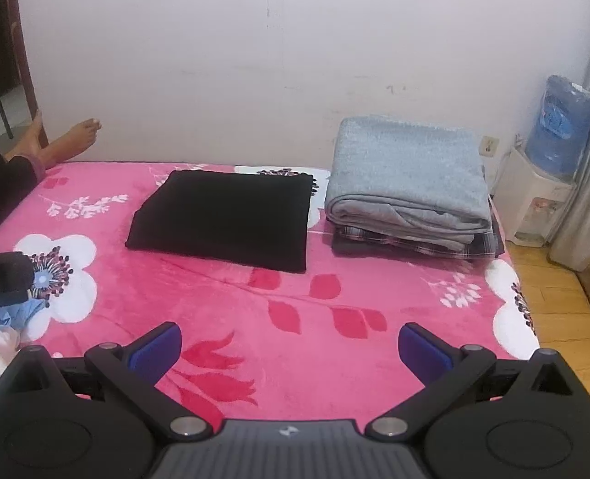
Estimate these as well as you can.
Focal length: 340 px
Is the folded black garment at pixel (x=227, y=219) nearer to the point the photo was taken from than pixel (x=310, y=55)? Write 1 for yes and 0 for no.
1

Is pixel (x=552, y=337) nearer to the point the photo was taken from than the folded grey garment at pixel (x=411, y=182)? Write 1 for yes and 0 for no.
0

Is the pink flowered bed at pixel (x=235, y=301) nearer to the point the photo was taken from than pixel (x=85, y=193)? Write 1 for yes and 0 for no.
1

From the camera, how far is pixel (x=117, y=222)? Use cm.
57.2

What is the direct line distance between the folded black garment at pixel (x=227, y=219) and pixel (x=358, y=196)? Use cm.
23.3

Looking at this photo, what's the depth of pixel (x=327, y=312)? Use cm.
45.5

